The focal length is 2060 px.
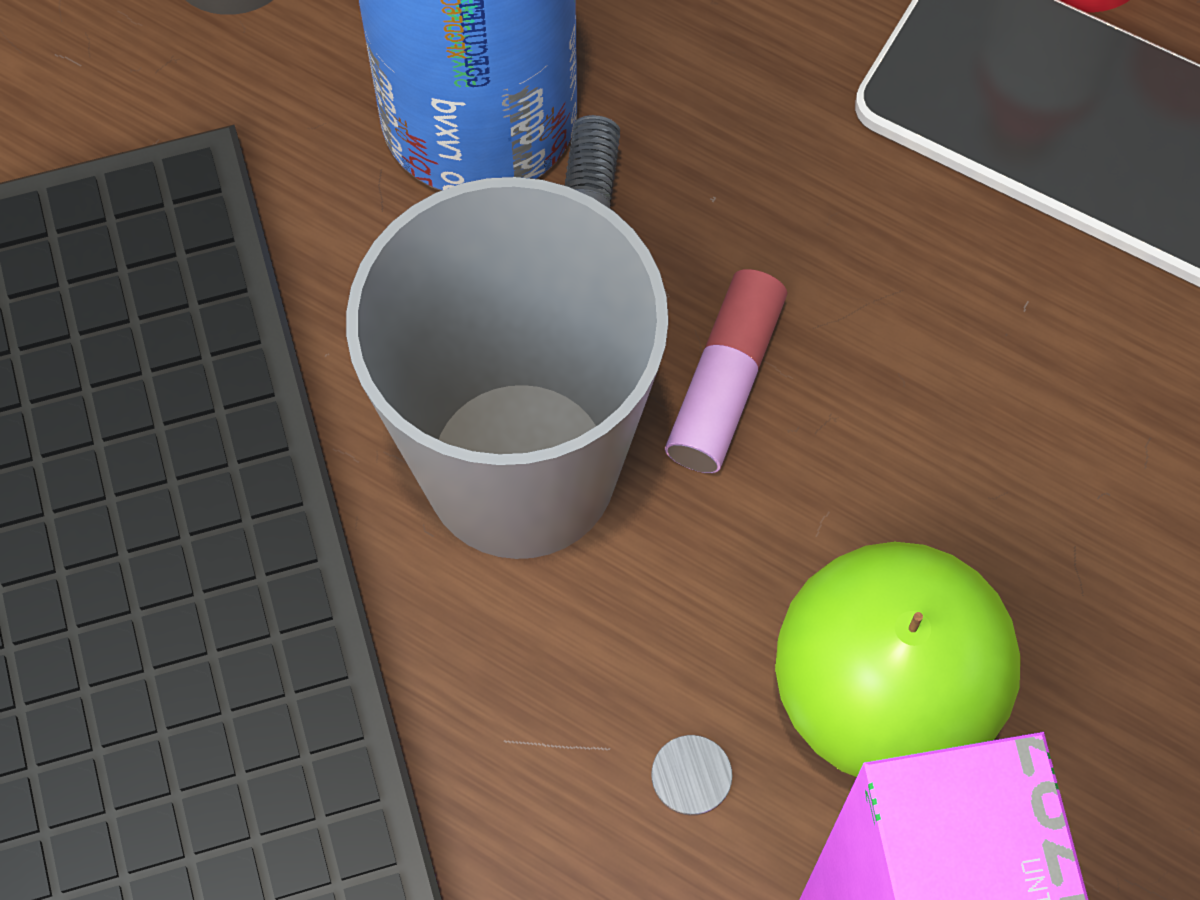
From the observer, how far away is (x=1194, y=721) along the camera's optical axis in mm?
614

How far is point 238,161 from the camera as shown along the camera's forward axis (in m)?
0.67

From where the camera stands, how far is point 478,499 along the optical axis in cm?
57.0

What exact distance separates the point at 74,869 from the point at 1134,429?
34.8 centimetres

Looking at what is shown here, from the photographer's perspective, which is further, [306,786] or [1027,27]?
[1027,27]

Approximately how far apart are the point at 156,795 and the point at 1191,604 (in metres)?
0.31

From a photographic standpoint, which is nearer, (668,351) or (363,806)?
(363,806)

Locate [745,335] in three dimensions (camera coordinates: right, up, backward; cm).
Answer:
(4.5, 3.6, -64.4)

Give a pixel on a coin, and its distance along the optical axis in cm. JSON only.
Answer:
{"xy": [691, 775], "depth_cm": 60.5}

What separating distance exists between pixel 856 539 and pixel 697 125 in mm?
156

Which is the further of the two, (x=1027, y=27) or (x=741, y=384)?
(x=1027, y=27)

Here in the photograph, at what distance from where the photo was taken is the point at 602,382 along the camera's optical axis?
0.62m

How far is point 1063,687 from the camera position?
2.028 ft

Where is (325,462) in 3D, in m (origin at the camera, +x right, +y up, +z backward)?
(-0.086, -0.004, -0.646)

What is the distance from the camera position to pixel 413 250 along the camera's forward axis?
57.1cm

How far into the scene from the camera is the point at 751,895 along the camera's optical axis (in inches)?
23.36

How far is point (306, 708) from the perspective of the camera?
598 millimetres

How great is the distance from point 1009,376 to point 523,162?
0.560 feet
